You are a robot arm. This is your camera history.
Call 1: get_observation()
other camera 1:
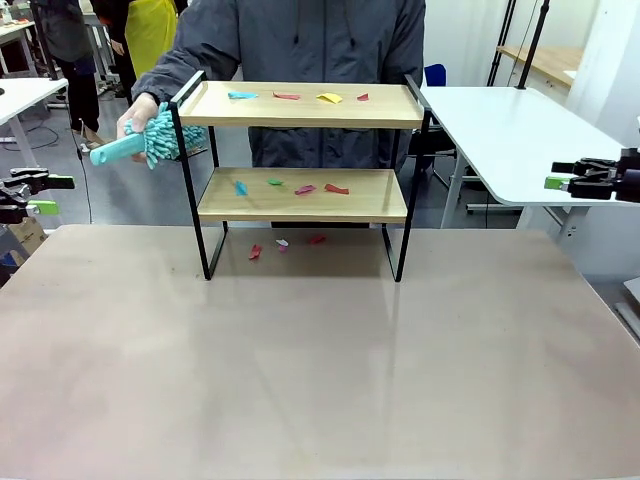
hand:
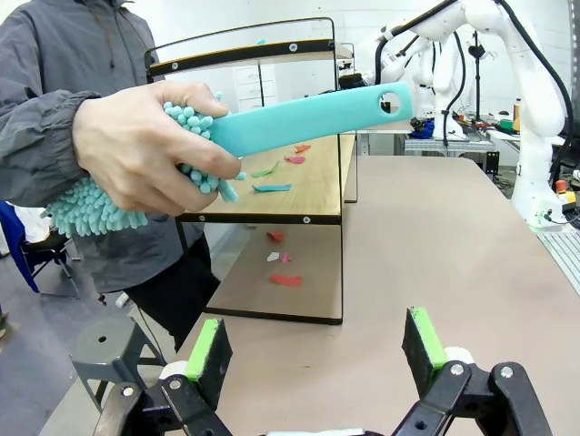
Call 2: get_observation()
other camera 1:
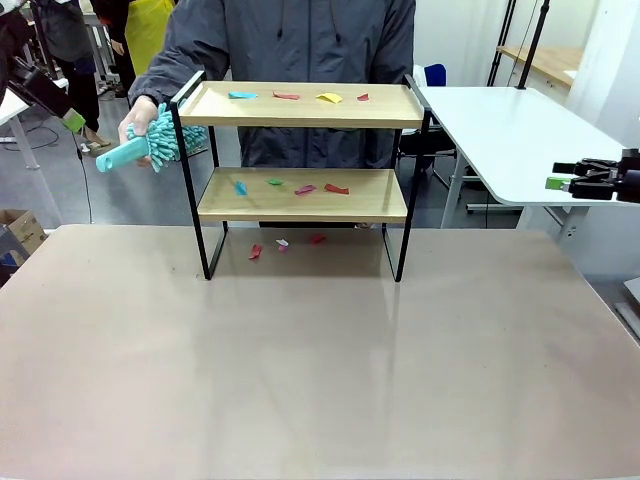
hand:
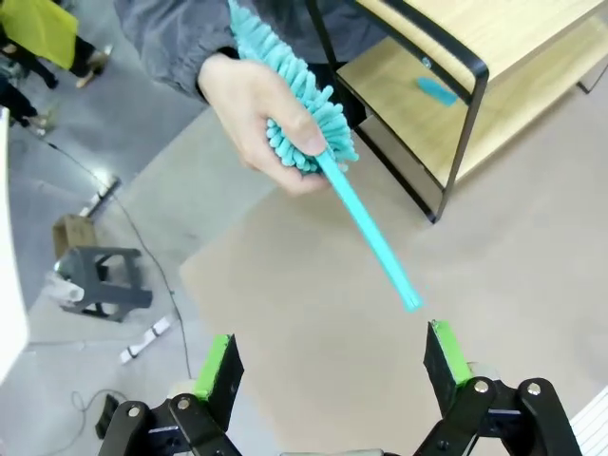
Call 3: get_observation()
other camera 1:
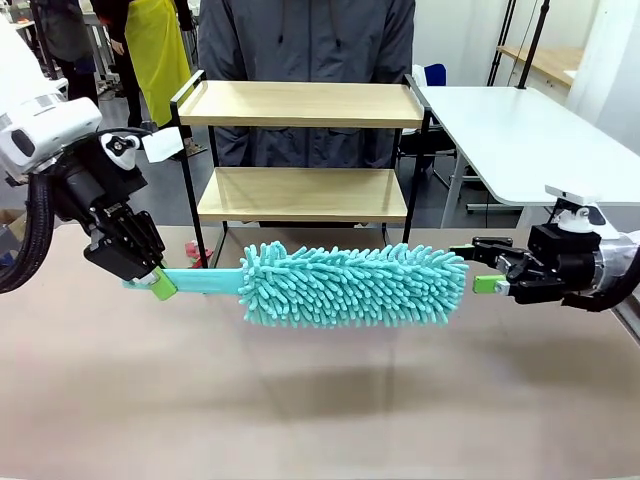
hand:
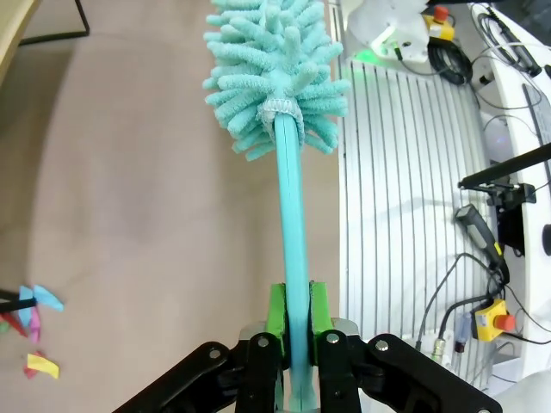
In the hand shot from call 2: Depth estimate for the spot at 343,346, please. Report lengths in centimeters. Approx. 50 centimeters
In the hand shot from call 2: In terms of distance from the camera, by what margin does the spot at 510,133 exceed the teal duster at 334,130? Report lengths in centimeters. Approx. 5 centimeters
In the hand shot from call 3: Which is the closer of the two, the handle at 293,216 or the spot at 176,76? The handle at 293,216
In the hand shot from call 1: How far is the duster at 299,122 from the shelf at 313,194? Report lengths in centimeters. Approx. 20 centimeters
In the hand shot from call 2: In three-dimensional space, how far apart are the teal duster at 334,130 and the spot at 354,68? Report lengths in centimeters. Approx. 18 centimeters
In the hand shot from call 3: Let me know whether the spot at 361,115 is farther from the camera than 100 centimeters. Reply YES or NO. NO
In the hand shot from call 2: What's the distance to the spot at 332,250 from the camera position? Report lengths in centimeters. Approx. 52 centimeters
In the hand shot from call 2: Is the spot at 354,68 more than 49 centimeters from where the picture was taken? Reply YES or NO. NO
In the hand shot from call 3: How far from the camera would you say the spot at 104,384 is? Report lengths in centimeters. Approx. 31 centimeters
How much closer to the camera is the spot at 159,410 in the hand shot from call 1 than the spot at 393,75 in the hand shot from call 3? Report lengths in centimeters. 57 centimeters
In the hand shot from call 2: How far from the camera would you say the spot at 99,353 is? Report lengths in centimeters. Approx. 178 centimeters
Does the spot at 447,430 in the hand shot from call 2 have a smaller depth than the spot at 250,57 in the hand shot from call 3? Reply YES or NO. YES
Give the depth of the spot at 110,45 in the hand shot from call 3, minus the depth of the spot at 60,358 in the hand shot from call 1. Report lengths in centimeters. -103 centimeters
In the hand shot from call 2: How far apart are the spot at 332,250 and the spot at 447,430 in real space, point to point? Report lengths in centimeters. Approx. 45 centimeters
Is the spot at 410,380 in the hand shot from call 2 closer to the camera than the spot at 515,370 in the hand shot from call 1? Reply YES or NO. NO
